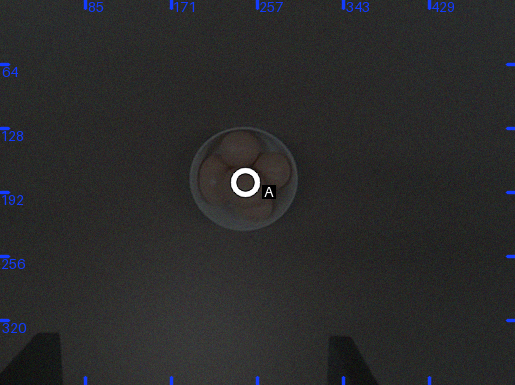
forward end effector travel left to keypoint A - 31.9 centimeters
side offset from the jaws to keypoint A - right 3.1 centimeters
